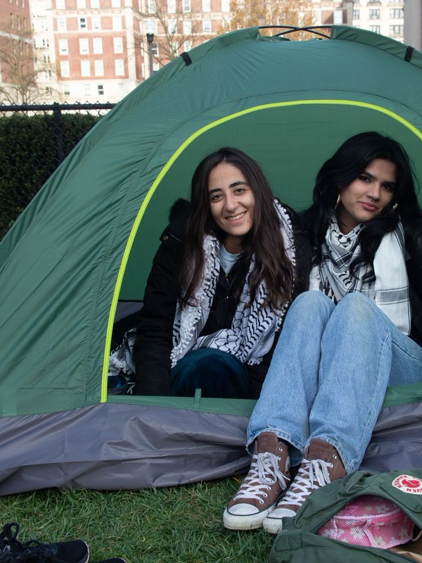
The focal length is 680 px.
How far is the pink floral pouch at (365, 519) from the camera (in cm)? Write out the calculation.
Endpoints: (323, 525), (413, 538)
Actual size ≈ 20.2 cm
Apparent size = sqrt((413 - 323)^2 + (538 - 525)^2) = 91 px
Distance = focal length * actual size / apparent size = 680 * 20.2 / 91 = 150.9 cm
